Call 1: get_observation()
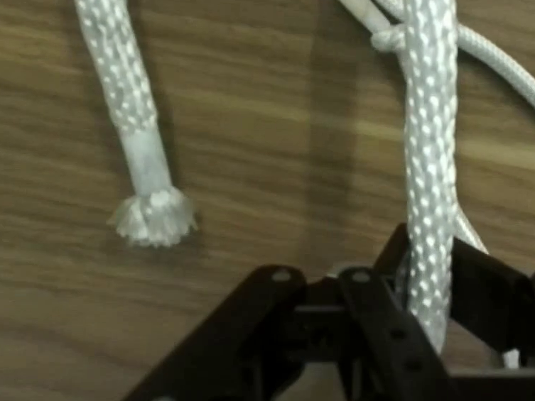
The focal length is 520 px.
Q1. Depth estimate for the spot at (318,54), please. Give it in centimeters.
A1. ~16.5 cm

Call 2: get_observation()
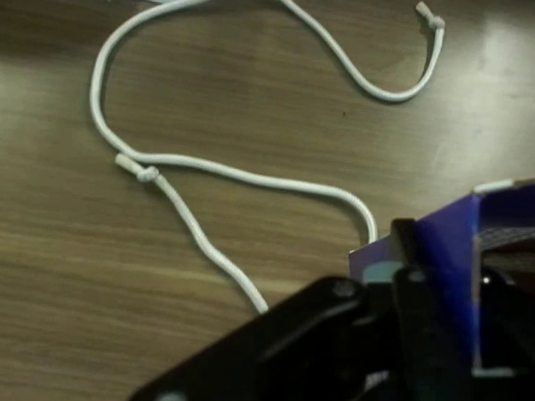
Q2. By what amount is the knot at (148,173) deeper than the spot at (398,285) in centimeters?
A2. ~22.5 cm

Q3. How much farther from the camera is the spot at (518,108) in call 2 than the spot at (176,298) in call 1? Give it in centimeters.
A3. 21.0 cm

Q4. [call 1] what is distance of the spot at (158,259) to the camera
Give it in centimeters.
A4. ~18.4 cm

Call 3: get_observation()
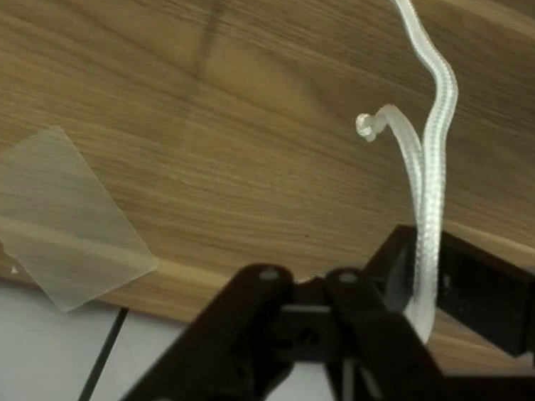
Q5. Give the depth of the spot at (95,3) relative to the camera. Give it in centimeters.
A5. ~35.6 cm

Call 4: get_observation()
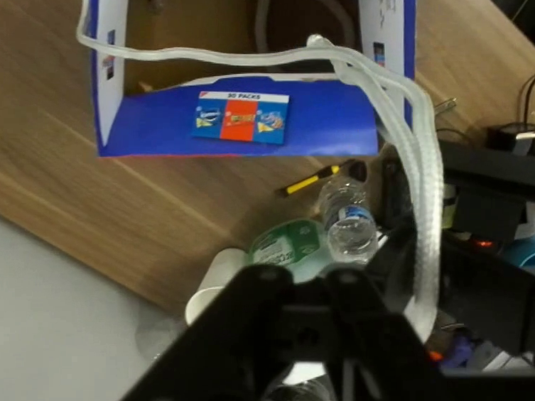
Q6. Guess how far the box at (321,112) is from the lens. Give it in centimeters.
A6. ~45.2 cm

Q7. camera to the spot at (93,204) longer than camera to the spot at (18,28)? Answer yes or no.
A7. yes

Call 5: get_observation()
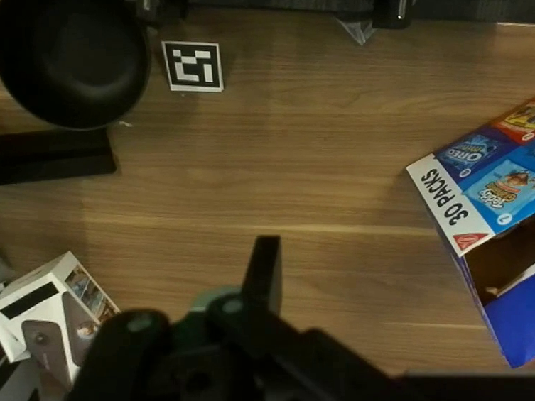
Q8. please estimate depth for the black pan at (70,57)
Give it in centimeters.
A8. ~65.4 cm

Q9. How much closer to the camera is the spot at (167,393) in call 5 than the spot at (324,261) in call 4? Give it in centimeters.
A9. 51.9 cm

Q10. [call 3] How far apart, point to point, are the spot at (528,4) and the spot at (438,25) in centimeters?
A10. ~6.5 cm

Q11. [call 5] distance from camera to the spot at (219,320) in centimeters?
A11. ~11.3 cm

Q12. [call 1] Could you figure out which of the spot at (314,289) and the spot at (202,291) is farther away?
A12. the spot at (202,291)

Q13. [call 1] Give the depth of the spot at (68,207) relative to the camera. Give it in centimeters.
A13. ~17.9 cm

